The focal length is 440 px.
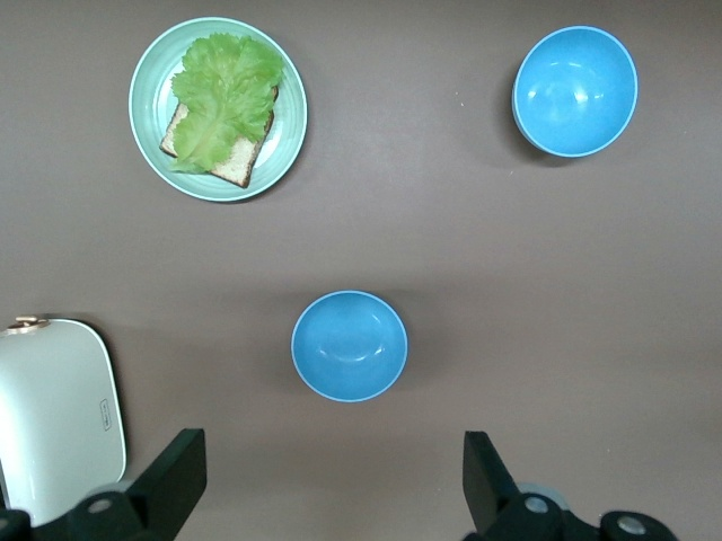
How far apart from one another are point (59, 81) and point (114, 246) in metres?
0.198

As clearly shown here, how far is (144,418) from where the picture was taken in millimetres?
573

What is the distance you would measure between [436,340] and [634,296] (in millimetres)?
259

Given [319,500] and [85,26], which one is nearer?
[85,26]

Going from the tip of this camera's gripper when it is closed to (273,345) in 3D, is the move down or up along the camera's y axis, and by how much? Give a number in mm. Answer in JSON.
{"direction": "down", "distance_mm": 27}

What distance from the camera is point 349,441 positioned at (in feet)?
1.907

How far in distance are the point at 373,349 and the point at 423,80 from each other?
0.329 metres

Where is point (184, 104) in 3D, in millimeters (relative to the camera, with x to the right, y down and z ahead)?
(-199, -189, 481)

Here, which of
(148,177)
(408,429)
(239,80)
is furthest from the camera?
(408,429)

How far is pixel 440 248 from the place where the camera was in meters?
0.541

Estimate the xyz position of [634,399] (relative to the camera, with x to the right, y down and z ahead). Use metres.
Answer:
(0.359, 0.165, 0.576)

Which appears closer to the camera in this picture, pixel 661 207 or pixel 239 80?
pixel 239 80

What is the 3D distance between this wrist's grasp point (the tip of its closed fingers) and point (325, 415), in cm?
43.0

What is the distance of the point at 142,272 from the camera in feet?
1.777

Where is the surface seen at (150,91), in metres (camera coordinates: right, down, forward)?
(-0.245, -0.211, 0.497)

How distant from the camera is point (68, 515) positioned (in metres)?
0.101

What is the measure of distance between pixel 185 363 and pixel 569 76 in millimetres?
584

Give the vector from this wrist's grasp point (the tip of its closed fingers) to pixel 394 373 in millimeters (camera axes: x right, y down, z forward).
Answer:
(45, 53, 349)

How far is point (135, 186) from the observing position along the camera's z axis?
52.5 cm

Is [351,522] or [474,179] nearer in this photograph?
[474,179]

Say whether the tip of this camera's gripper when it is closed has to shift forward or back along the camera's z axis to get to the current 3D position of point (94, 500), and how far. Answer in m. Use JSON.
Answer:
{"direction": "back", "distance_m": 0.060}

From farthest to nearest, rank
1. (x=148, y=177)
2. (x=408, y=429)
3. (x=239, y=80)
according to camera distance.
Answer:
(x=408, y=429), (x=148, y=177), (x=239, y=80)

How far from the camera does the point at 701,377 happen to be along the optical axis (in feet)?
1.879

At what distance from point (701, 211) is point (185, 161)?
2.047ft

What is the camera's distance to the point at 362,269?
545mm

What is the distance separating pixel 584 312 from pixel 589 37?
321 millimetres

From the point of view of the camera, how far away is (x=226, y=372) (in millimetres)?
564
